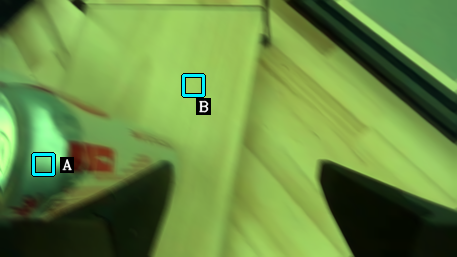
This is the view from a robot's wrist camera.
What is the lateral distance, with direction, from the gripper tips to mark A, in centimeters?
Left by 7.1 centimeters.
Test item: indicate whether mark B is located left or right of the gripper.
Left.
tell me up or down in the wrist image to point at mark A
Up.
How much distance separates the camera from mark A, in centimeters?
7.6 centimeters.
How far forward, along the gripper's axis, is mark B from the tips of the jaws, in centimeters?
10.7 centimeters.
